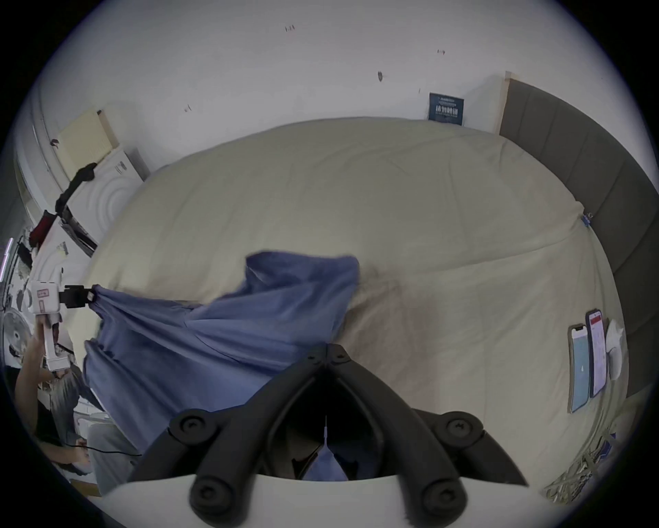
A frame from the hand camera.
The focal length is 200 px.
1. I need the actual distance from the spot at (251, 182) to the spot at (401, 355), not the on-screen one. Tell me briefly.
Estimated: 464 mm.
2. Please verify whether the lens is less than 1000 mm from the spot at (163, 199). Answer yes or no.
yes
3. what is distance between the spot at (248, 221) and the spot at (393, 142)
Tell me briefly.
Approximately 430 mm.
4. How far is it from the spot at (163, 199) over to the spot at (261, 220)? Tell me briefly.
Roughly 536 mm.
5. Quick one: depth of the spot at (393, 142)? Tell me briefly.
That's 452 mm.
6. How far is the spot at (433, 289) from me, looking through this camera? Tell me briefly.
219 mm from the camera.
